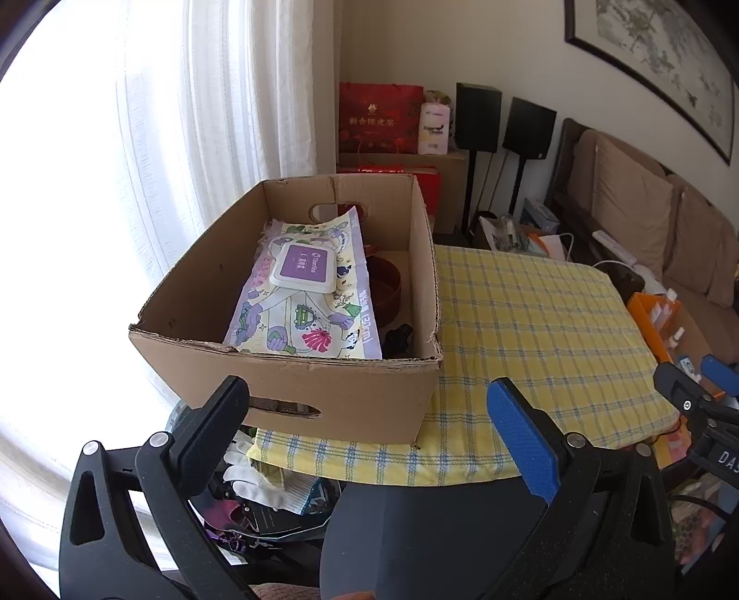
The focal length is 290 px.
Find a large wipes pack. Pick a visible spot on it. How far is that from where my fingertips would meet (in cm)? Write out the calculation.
Where the fingertips would meet: pixel (366, 371), depth ≈ 13.1 cm
Large wipes pack: pixel (305, 296), depth ≈ 28.1 cm
Forward = object depth - fingertip depth = 28.1 - 13.1 = 15.0 cm
Right of the fingertips ≈ -6.1 cm
Down from the fingertips ≈ -3.6 cm
Total distance = √(forward² + right² + down²) = √(15.0² + (-6.1)² + (-3.6)²) = 16.6 cm
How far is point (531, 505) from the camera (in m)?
0.195
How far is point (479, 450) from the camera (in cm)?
23.7
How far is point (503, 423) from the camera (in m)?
0.088
